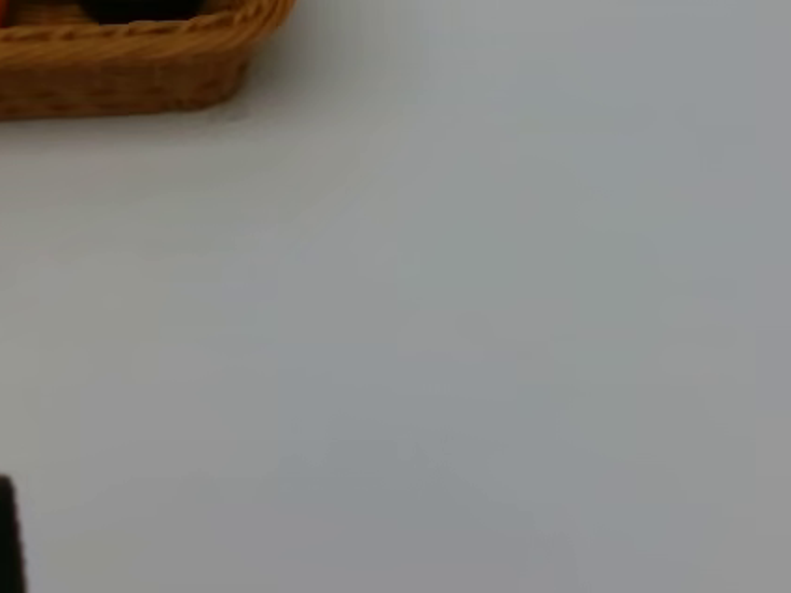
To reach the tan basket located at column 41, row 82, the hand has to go left.
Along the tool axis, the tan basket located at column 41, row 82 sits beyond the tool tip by 38.8 cm.
